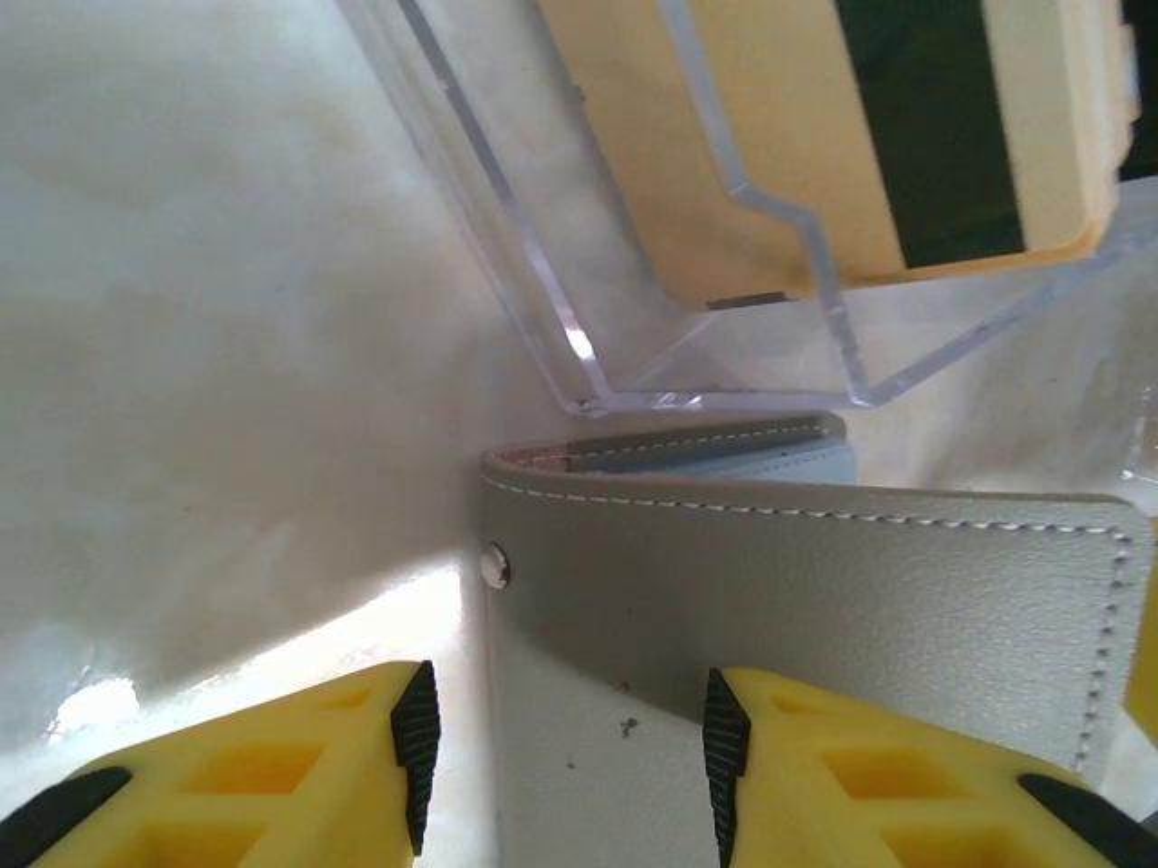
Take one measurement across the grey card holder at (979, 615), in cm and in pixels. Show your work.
Physical span ≈ 8.3 cm
Edge pixels: (490, 658), (1138, 615)
Apparent span = √((1138 − 490)² + (658 − 615)²) = 649 px
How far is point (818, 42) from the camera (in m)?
0.075
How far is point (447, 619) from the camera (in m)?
0.116
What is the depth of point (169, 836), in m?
0.058
